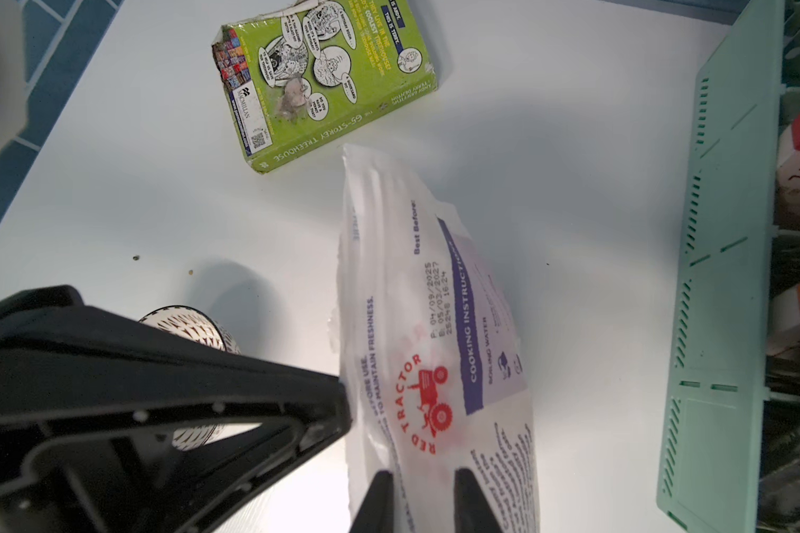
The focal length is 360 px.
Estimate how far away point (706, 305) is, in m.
0.24
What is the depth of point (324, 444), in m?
0.11
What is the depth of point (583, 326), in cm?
28.2
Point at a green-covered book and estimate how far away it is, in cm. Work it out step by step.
Pixel: (326, 73)
Endpoints: (230, 105), (415, 21)
Span in the image = √((415 - 230)² + (105 - 21)²) = 203 px
Physical span ≈ 18.8 cm
Depth = focal length × physical span / span in the image = 360 × 18.8 / 203 = 33.3 cm
